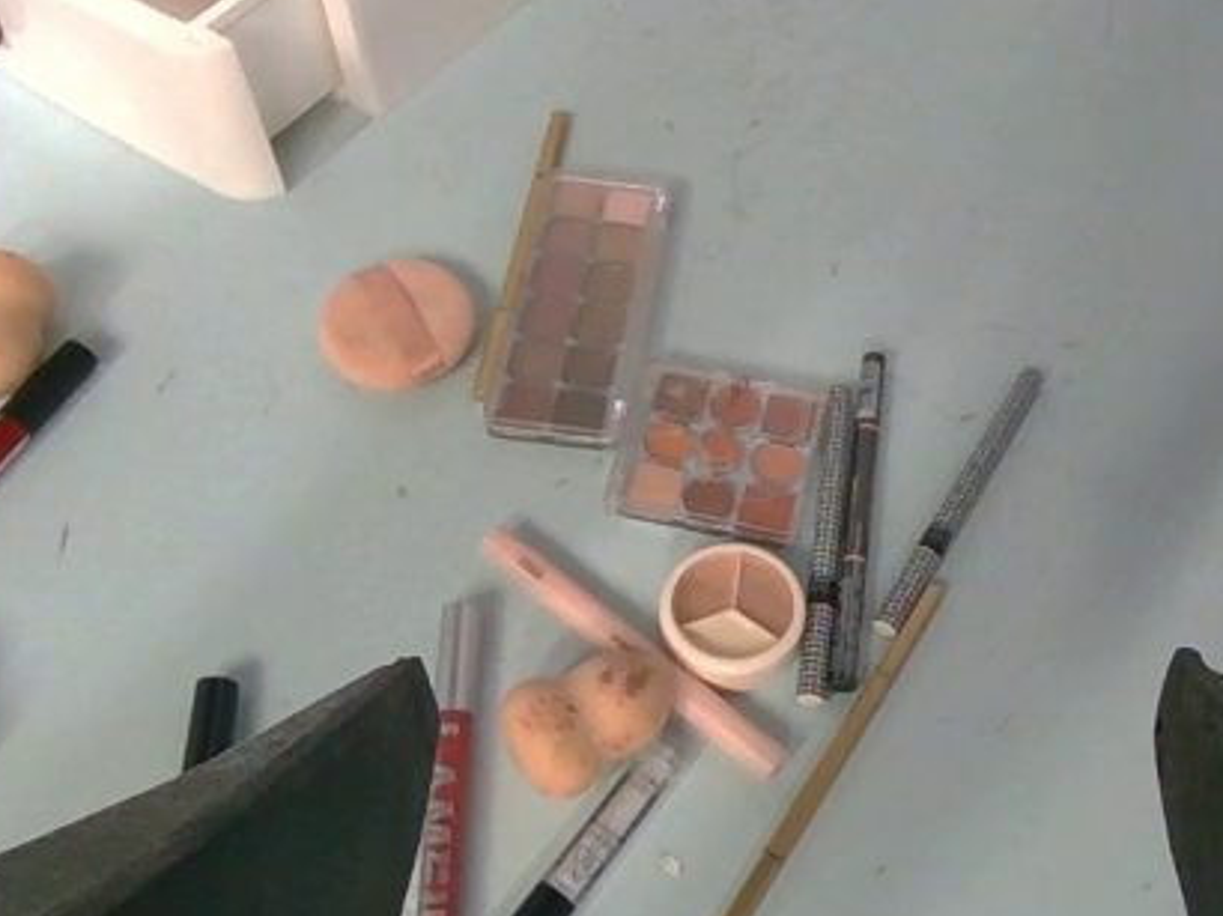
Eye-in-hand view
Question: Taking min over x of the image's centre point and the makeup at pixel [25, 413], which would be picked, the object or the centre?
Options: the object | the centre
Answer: the object

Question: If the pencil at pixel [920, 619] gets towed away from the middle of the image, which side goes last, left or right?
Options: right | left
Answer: left

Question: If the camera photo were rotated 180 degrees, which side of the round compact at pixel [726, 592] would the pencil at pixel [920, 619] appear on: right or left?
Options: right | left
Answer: left

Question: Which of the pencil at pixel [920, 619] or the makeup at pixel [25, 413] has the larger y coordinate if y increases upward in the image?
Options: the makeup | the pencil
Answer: the makeup

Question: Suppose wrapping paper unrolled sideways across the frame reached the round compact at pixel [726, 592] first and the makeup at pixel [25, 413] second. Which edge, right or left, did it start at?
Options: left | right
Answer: right

